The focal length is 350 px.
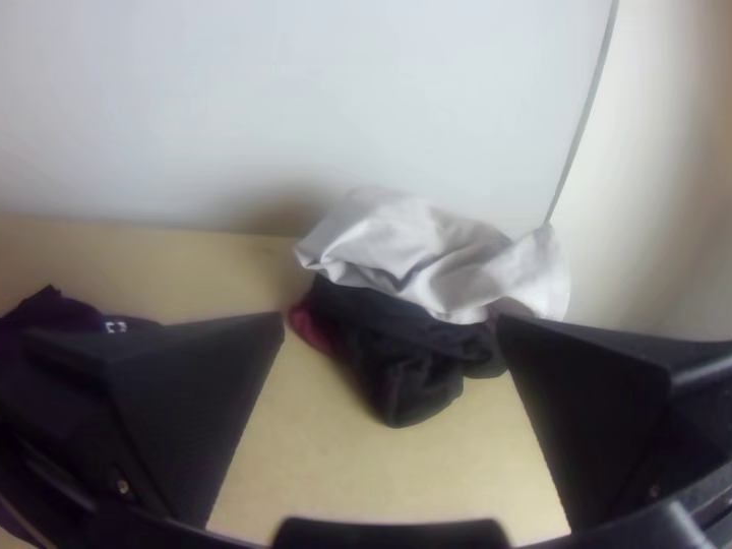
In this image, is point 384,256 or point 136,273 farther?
point 136,273

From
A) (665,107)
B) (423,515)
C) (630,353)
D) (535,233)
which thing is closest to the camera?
(630,353)

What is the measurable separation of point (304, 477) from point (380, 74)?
588 mm

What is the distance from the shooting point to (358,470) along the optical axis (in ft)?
0.968

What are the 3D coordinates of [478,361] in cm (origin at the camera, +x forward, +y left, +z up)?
(34.6, -11.5, -9.3)

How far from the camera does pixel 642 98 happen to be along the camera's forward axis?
1.811 feet

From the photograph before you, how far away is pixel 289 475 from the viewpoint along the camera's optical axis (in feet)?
0.923

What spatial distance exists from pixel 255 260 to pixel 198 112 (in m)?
0.297

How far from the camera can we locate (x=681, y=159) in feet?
2.170

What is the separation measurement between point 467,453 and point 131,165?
0.744 meters

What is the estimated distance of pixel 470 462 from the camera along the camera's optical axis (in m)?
0.309

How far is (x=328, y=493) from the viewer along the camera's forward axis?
0.273 metres

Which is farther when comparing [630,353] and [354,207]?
[354,207]

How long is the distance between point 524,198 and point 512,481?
616 mm

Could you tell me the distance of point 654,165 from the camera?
0.674 meters

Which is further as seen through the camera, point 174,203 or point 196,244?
point 174,203

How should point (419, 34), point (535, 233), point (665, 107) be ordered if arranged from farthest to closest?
point (665, 107), point (419, 34), point (535, 233)

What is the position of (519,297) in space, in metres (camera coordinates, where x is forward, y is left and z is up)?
(0.288, -0.134, -0.023)

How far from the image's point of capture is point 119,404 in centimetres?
4.4

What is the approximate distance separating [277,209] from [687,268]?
1.547 metres

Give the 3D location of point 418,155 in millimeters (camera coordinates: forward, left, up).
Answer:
(633, -99, 227)

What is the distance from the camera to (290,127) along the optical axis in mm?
573

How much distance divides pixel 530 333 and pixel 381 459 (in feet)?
0.912
